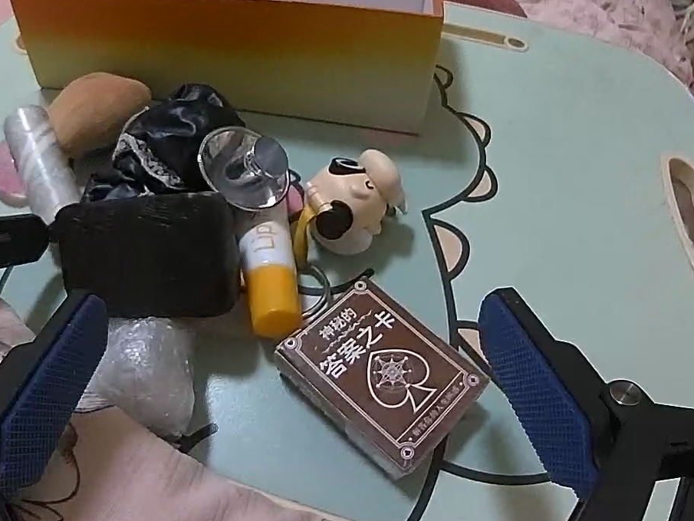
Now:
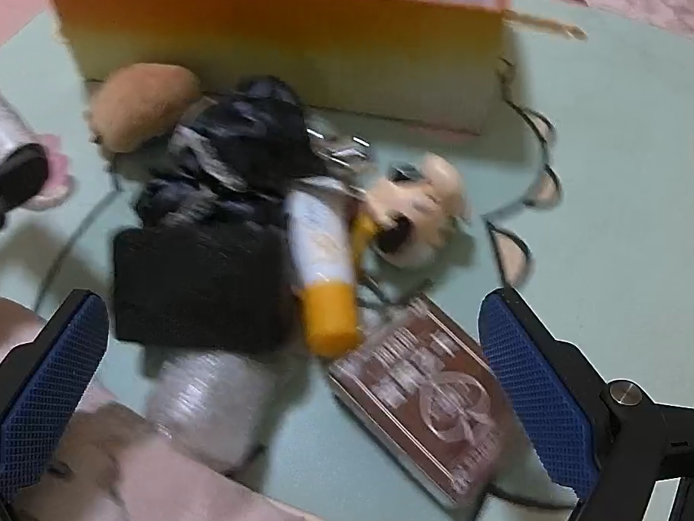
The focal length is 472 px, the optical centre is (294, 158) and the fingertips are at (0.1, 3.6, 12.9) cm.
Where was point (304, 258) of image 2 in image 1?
[248, 247]
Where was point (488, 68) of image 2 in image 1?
[428, 76]
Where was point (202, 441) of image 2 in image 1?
[144, 403]
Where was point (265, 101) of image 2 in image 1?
[200, 106]
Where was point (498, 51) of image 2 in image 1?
[437, 60]
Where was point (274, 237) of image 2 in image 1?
[214, 204]
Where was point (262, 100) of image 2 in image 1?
[197, 104]
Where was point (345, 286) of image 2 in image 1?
[287, 271]
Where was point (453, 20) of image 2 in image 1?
[396, 31]
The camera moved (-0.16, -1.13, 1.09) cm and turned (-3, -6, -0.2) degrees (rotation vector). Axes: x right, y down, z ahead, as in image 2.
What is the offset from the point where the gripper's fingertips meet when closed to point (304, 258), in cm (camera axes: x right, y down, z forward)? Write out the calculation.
In image 1: (248, 247)
Lens distortion: small
With the camera's turn undone = (248, 247) rotated by (3, 6, 0.2) degrees = (297, 221)
Shift in y = 221 - 258 = -37 px
Pixels from centre = 221 - 158 = 63 px
Depth = (focal length · move down - pixels from centre · move ahead) / shift = (472 · (-1.13) - 63 · 1.09) / (-37) = (-533.36 - 68.67) / (-37) = -602.03 / (-37) = 16.3 cm
Right of the camera = (x - centre x) · depth / focal length = (304 - 294) · 16.3 / 472 = 0.3 cm
Down from the camera = (y - centre y) · depth / focal length = (258 - 158) · 16.3 / 472 = 3.5 cm
From the fingertips = (right, down, depth) - fingertips = (0.3, 3.5, 16.3) - (0.1, 3.6, 12.9) = (0.2, -0.1, 3.4) cm
If I closed now, would that point be between the fingertips? no
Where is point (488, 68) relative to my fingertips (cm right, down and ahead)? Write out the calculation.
In image 1: (428, 76)
Lens distortion: too large to triangulate
Estimated depth ≈ 19.1 cm
Right of the camera ≈ 8.5 cm
Down from the camera ≈ -3.9 cm
From the fingertips = (right, down, depth) - fingertips = (8.5, -3.9, 19.1) - (0.1, 3.6, 12.9) = (8.4, -7.5, 6.2) cm
If I closed now, would that point be between the fingertips? no
